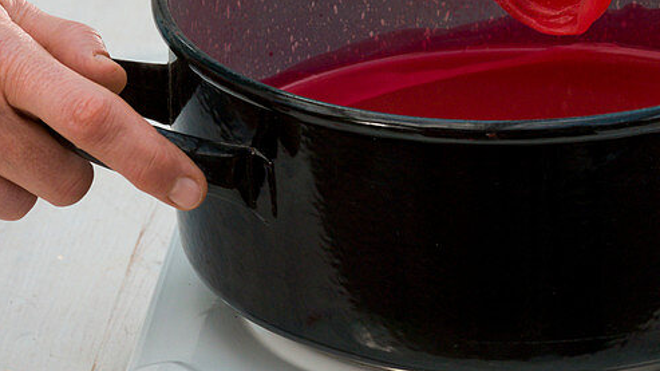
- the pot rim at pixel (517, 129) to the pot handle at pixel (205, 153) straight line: 123 millimeters
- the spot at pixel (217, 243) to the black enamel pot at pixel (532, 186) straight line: 142 millimeters
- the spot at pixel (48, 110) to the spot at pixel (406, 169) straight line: 128 millimeters
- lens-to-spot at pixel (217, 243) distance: 976 millimeters
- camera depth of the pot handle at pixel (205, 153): 935 millimeters
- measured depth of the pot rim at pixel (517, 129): 888 millimeters
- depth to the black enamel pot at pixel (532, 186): 901 millimeters
